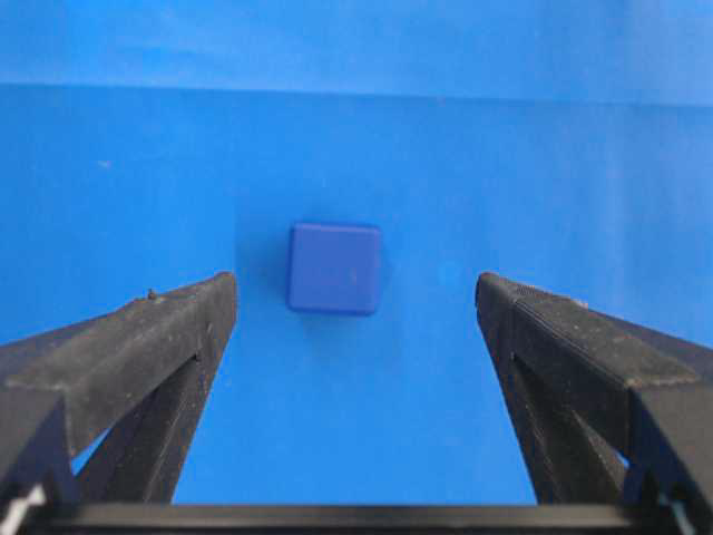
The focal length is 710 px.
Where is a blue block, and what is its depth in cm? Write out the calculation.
Pixel: (333, 270)
Edge pixels: (289, 265), (380, 271)
Size in the image = √((380 - 289)² + (271 - 265)²) = 91 px
Real size ≈ 4.0 cm
Depth = focal length × real size / size in the image = 710 × 4.0 / 91 = 31.2 cm
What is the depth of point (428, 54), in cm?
35.4
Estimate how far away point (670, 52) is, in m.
0.35
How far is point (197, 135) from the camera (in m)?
0.35
